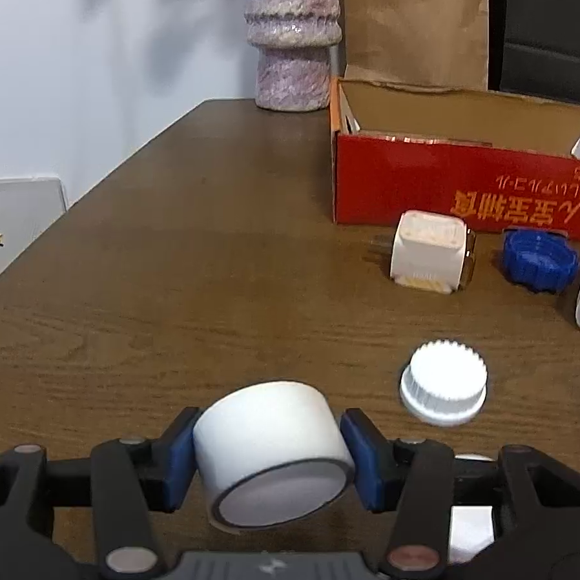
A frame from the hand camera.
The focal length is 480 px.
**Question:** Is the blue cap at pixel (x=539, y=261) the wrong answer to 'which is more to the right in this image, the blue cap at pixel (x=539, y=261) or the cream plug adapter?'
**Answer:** no

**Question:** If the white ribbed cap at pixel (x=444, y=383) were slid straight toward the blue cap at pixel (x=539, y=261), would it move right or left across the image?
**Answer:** right

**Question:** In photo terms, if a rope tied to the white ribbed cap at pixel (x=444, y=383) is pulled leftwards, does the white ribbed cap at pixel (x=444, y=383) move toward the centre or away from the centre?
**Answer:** toward the centre

